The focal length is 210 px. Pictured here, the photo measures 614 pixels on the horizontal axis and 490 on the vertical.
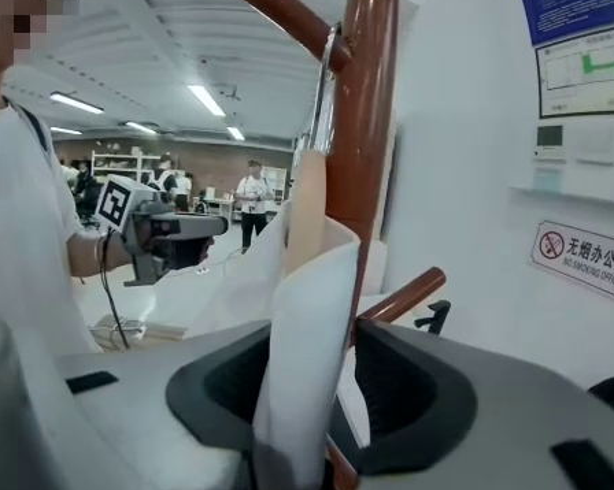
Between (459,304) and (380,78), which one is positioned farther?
(459,304)

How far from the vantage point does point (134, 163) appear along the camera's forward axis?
3.939 metres

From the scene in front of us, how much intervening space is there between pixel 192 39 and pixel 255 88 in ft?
4.229

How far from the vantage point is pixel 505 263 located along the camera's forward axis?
0.432 meters

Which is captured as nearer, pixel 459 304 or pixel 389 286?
pixel 459 304

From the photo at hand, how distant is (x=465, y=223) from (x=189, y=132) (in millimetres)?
5209

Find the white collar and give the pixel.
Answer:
(304, 338)

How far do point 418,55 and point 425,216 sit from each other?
824 mm

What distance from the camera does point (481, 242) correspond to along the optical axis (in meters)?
0.508

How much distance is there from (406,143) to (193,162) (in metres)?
4.572

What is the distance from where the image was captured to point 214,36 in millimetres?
1377

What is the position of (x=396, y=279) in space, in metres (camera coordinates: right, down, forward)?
(0.413, 0.171, 0.914)

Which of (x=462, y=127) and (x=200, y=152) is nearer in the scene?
(x=462, y=127)

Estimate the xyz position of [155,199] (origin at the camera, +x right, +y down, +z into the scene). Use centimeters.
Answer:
(-23.2, -6.2, 27.5)

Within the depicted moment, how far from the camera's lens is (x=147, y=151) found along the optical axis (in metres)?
3.926

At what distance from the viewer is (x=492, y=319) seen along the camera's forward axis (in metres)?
0.460

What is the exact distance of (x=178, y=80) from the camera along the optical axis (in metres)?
2.244

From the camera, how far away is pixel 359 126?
0.091 metres
